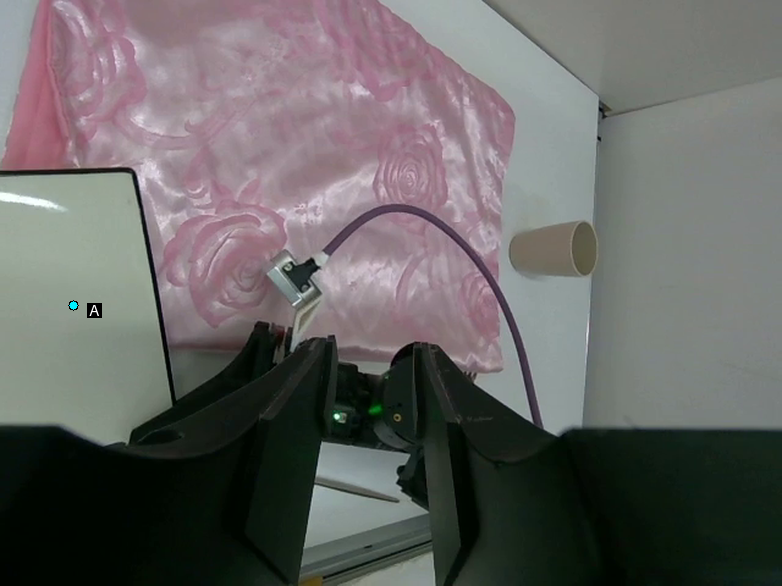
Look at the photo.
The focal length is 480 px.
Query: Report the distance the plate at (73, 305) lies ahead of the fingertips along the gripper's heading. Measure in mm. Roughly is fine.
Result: Estimated 110 mm.
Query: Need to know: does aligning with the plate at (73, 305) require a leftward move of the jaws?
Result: yes
